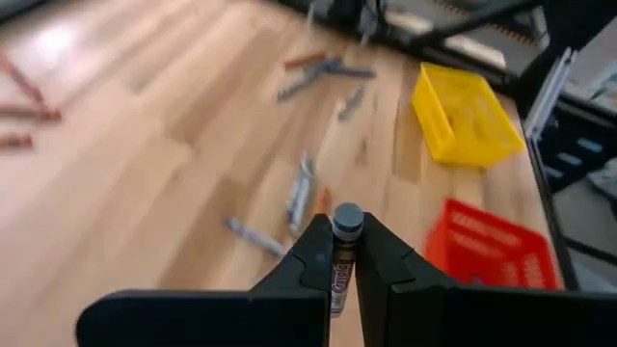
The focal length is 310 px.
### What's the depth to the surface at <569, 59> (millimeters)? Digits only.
504

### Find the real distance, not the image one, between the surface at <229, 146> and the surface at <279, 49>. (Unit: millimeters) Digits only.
220

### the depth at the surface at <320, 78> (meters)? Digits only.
0.476

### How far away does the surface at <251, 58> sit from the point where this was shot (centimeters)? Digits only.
46.2

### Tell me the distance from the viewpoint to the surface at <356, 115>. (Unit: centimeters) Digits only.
44.5

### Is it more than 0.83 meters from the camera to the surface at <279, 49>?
No

